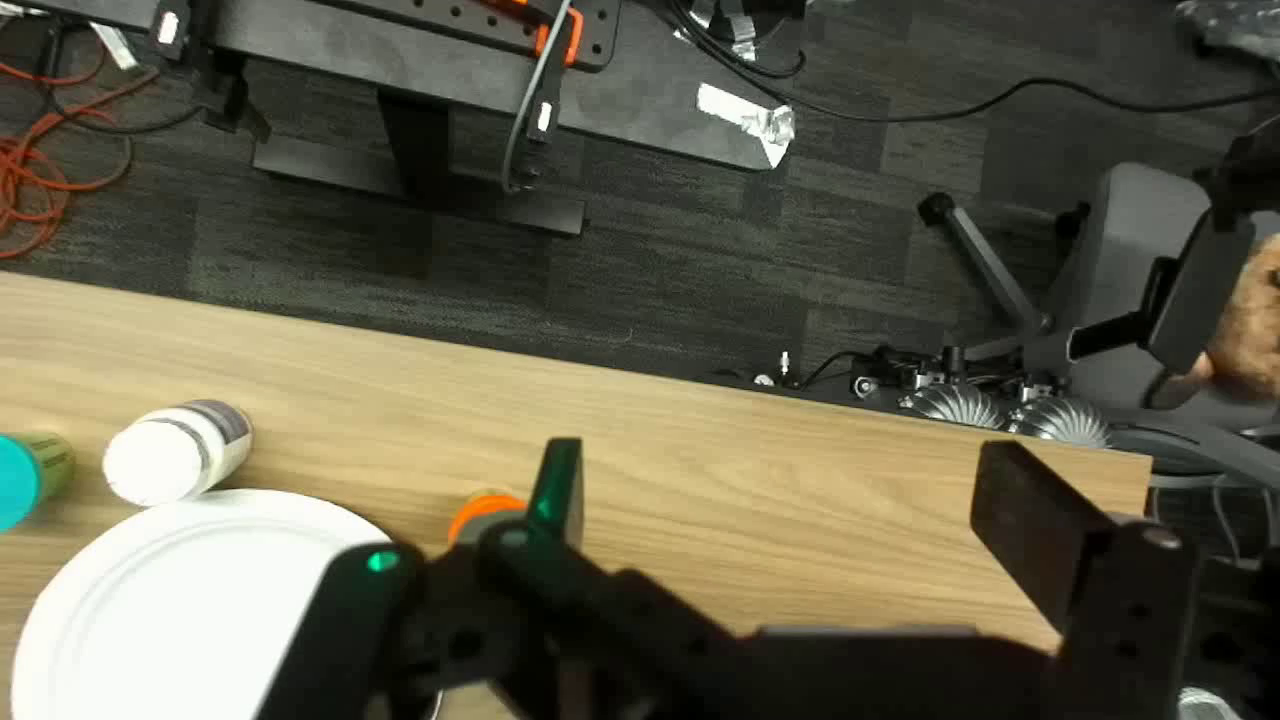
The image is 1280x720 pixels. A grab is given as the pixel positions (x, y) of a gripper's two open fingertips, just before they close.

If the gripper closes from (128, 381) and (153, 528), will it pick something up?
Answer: Yes

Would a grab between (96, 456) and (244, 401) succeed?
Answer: Yes

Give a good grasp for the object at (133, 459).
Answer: [[150, 391], [216, 507]]

